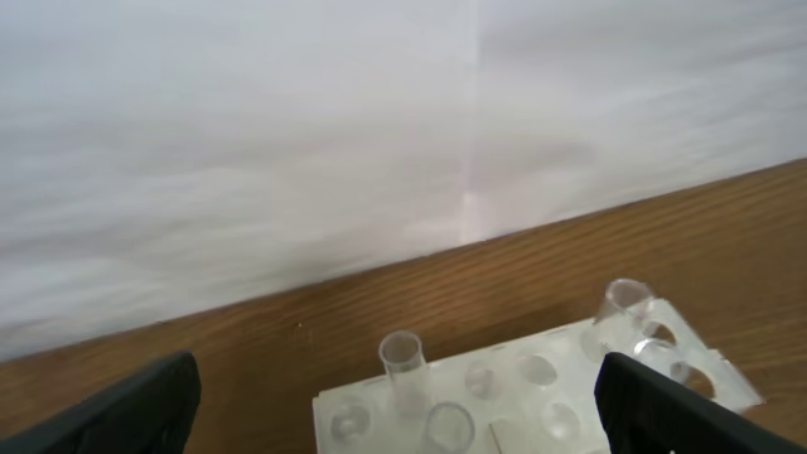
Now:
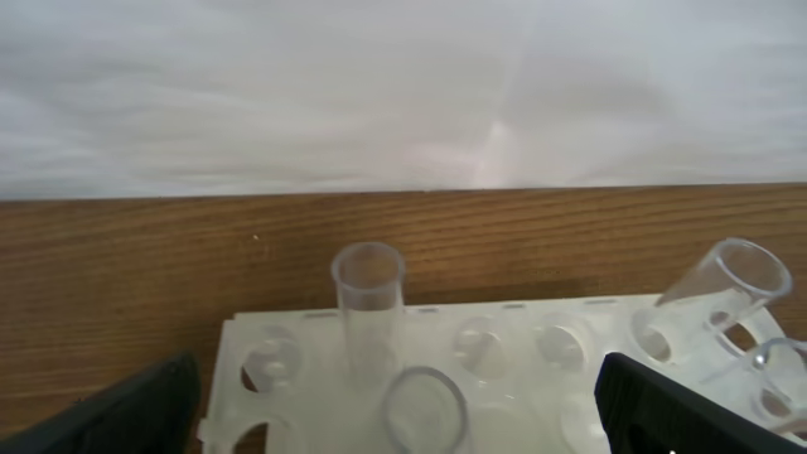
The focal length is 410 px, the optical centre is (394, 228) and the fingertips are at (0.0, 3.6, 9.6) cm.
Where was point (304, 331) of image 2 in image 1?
[366, 394]
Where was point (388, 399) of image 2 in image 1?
[428, 426]
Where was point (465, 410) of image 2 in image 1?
[473, 426]
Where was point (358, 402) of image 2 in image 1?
[410, 433]
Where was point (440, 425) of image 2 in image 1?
[463, 437]
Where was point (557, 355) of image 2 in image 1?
[534, 374]
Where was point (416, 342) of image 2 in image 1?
[441, 385]
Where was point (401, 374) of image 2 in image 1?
[432, 409]
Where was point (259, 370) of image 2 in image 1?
[337, 428]
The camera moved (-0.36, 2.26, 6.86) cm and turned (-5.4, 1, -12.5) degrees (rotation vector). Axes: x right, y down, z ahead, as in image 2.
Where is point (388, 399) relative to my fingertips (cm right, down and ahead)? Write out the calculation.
Match in image 1: (428, 426)
Lens distortion: small, but there's too little parallax to triangulate reliably
Estimated depth ≈ 11.8 cm
Right of the camera = (x − centre x) × depth / focal length = (388 − 394) × 11.8 / 410 = -0.2 cm
Down from the camera = (y − centre y) × depth / focal length = (399 − 228) × 11.8 / 410 = 4.9 cm
Offset = (right, down, depth) − fingertips = (-0.2, 4.9, 11.8) − (0.0, 3.6, 9.6) = (-0.2, 1.3, 2.2) cm
Would the fingertips close on that exact spot? no
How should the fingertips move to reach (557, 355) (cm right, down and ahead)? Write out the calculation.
Match in image 1: (534, 374)
Lens distortion: small
With the camera's turn undone = (534, 374) rotated by (5.4, -1, 12.5) degrees = (492, 356)
Parallax in x = 492 − 557 = -65 px
Pixels from centre = 492 − 394 = 98 px
Depth = (focal length × move right − pixels from centre × move ahead) / parallax = (410 × (-0.36) − 98 × 6.86) / (-65) = (-147.6 − 672.28) / (-65) = -819.88 / (-65) = 12.6 cm
Right of the camera = (x − centre x) × depth / focal length = (557 − 394) × 12.6 / 410 = 5.0 cm
Down from the camera = (y − centre y) × depth / focal length = (355 − 228) × 12.6 / 410 = 3.9 cm
Offset = (right, down, depth) − fingertips = (5.0, 3.9, 12.6) − (0.0, 3.6, 9.6) = (5.0, 0.3, 3.0) cm
Would the fingertips close on that exact spot? no
